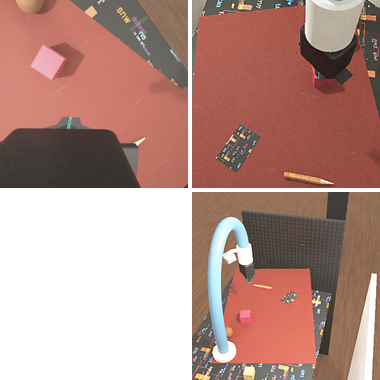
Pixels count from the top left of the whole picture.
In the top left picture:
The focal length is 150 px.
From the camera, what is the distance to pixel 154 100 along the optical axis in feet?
1.002

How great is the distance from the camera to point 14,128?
30.1cm

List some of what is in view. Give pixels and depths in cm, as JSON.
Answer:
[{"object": "block", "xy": [48, 62], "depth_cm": 24.0}]

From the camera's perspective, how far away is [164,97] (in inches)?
12.02

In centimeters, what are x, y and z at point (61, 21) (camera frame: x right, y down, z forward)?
(-5.9, -13.2, 26.8)

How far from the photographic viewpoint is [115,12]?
27.2 centimetres

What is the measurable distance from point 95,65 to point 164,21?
1.063 m

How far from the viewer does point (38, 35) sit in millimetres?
270

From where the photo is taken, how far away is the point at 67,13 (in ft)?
0.873

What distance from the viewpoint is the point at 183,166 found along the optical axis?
33.5 centimetres

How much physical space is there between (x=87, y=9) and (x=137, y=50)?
118mm

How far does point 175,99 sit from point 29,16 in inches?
12.46

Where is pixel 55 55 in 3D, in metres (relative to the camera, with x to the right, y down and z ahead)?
(-0.062, -0.062, 0.238)

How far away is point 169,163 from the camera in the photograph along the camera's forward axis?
0.333 m
